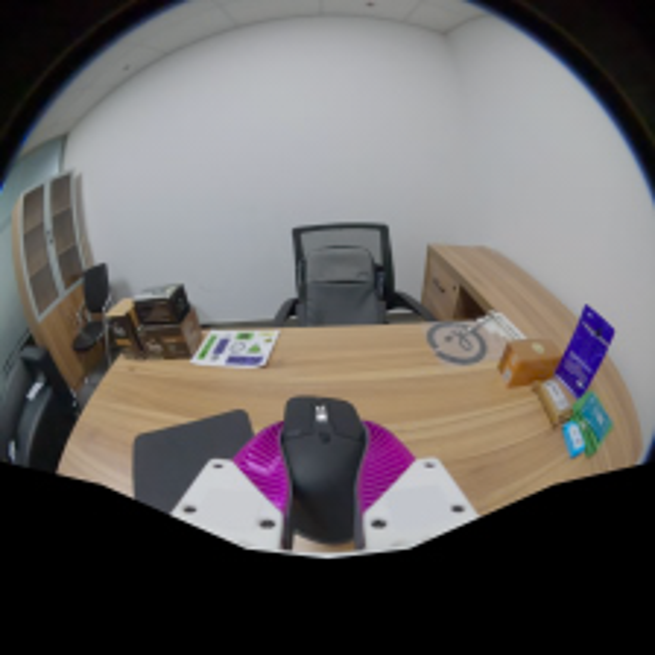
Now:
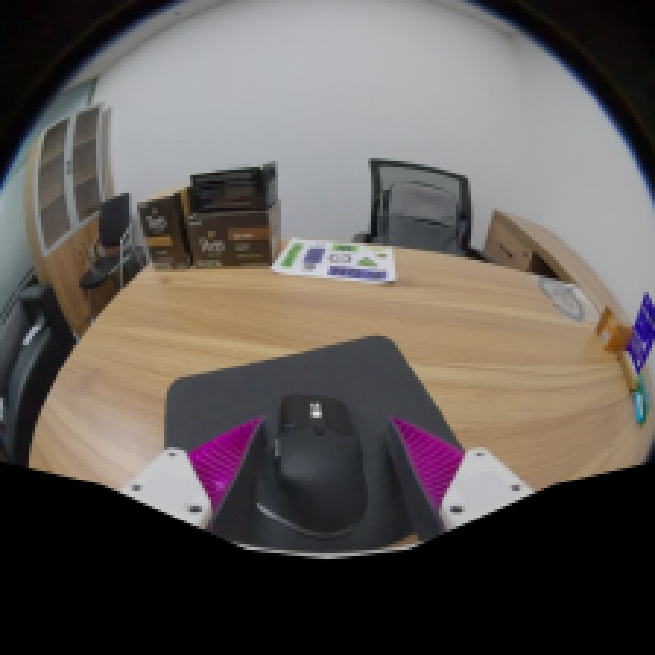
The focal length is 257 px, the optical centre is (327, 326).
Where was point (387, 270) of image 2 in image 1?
[264, 355]
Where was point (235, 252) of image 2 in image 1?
[169, 351]
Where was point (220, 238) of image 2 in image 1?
[158, 342]
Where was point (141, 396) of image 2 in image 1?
[122, 443]
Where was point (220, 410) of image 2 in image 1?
[156, 451]
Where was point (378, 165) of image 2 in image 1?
[300, 232]
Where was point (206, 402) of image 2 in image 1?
[150, 446]
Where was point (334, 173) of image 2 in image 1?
[279, 235]
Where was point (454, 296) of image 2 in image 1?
[311, 371]
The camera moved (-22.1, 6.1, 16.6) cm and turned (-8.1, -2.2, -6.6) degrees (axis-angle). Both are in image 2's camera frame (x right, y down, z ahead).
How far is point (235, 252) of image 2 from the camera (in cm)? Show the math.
Match in image 1: (169, 351)
Lens distortion: too large to triangulate
Estimated depth ≈ 39.8 cm
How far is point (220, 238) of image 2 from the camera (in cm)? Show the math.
Match in image 1: (158, 342)
Lens distortion: too large to triangulate
Estimated depth ≈ 37.9 cm
